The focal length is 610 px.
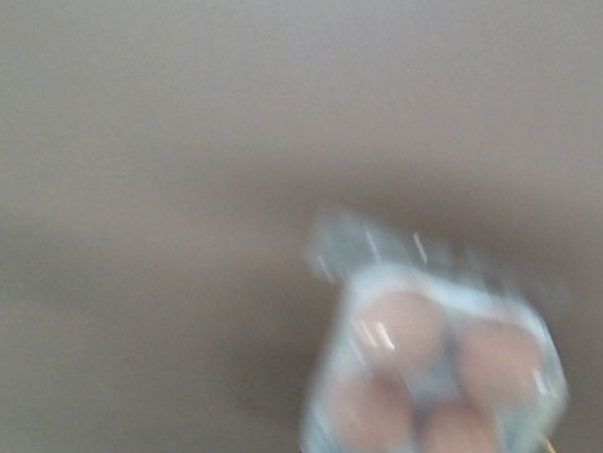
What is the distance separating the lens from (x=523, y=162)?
285 mm

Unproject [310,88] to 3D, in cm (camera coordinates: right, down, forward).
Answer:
(0.5, -6.2, 28.6)

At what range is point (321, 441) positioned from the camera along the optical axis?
0.965 ft

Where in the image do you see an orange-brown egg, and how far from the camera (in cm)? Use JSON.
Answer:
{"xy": [400, 328], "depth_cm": 26.7}

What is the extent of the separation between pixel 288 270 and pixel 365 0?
13.1 cm

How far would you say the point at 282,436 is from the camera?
340mm

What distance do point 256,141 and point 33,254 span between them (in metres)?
0.128

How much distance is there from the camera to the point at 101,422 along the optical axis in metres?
0.346

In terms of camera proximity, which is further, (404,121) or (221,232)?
(221,232)

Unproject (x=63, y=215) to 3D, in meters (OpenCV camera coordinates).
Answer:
(-0.115, -0.004, 0.314)

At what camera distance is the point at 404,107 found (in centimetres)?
28.5

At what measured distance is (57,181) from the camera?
1.013 feet

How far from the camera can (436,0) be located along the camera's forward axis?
271mm

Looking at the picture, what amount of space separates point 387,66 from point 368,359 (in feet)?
0.442

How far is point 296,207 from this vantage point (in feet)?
0.992

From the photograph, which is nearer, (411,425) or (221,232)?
(411,425)

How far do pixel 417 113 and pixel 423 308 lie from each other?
0.091 metres
